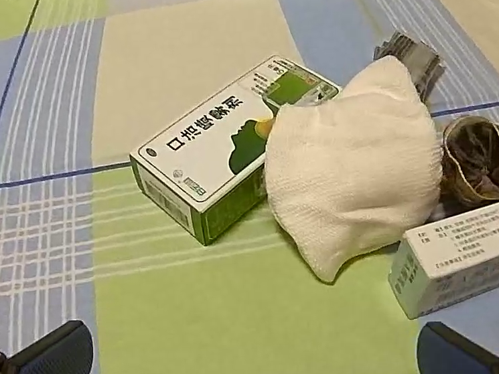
Which way across the photo must the green-and-white carton near (200,168) be dragged so that it reaches the white cloth near (353,168)? Answer right or left.
Answer: Right.
Would a 40 millimetres gap between the fingers be too small for the white cloth near (353,168)? (Y/N)
Answer: Y.
